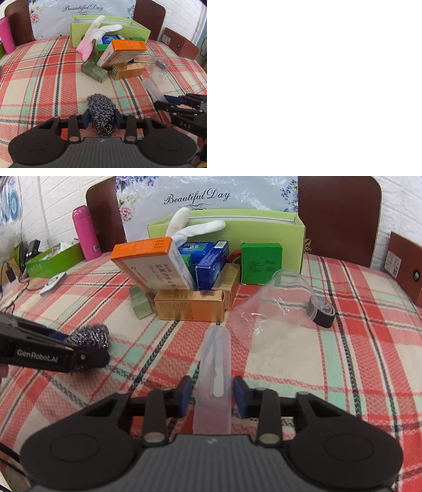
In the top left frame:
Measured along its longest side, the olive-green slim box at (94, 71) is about 2.6 inches.
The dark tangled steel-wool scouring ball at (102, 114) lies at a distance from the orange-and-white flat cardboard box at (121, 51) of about 3.8 inches.
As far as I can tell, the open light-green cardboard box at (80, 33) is 10.0 inches from the camera.
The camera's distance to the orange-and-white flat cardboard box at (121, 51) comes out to 5.5 inches.
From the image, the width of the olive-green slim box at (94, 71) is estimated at 1.2 inches.
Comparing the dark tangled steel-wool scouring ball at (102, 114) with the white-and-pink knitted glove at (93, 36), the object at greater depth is the white-and-pink knitted glove.
